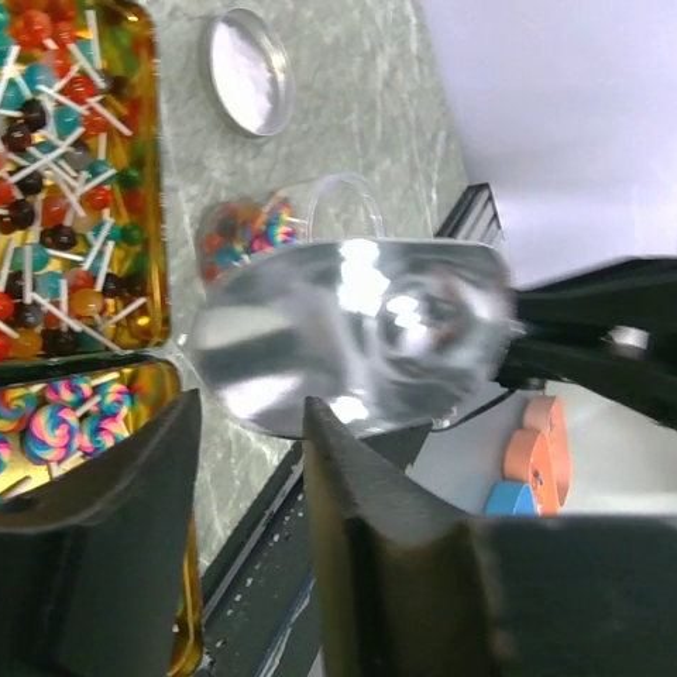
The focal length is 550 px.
Question: Along the approach direction, how far must the gripper still advance to reach the shiny scoop at (x=391, y=330) in mm?
Answer: 26 mm

Question: Give the lateral move that would center the gripper on the shiny scoop at (x=391, y=330).
(A) 41 mm left
(B) 41 mm right
Answer: B

